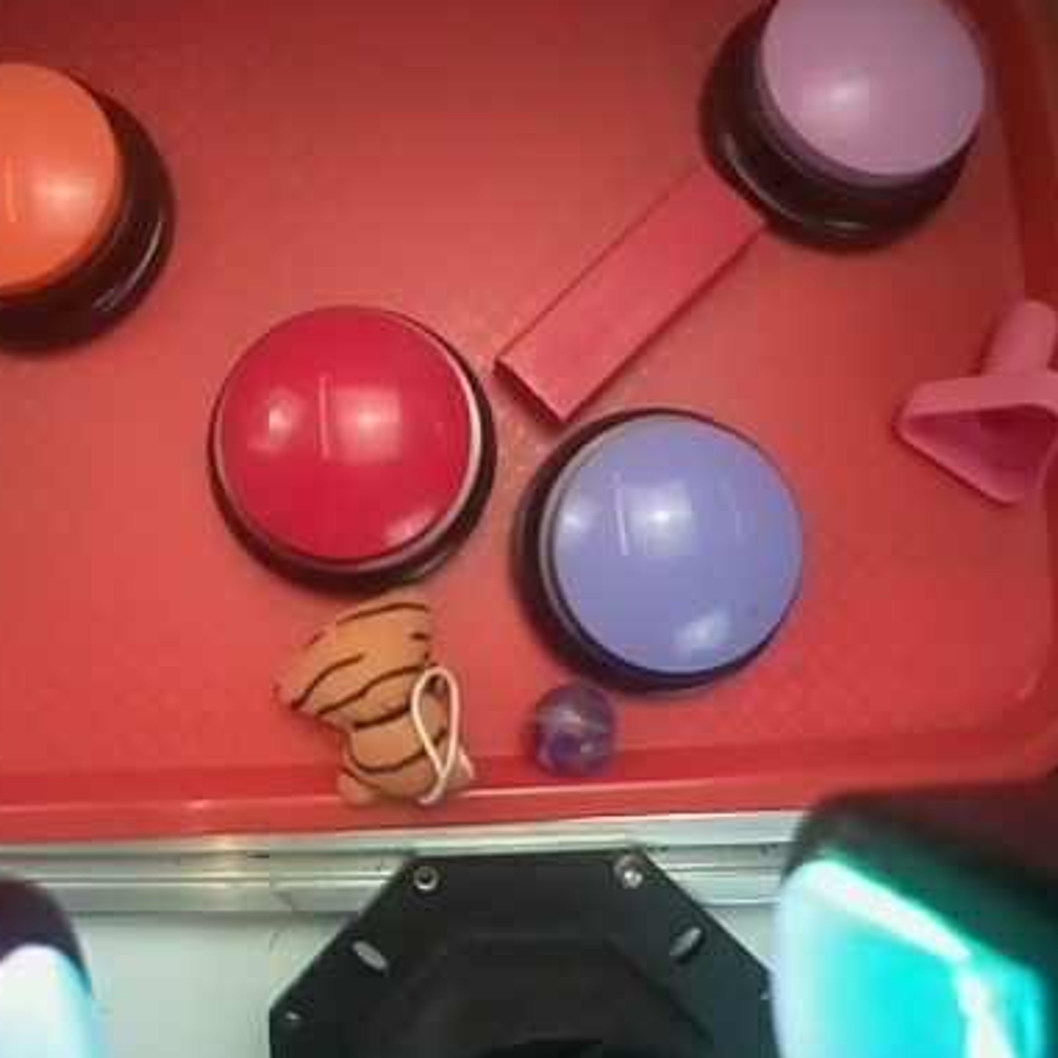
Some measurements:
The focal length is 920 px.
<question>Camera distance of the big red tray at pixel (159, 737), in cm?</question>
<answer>28.9 centimetres.</answer>
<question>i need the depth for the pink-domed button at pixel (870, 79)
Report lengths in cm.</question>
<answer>26.0 centimetres.</answer>
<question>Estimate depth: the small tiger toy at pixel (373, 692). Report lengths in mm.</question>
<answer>265 millimetres.</answer>
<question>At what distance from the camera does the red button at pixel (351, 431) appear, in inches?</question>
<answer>10.4 inches.</answer>
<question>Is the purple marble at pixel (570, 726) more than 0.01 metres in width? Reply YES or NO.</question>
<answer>YES.</answer>
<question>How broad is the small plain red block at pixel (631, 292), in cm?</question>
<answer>2.9 centimetres.</answer>
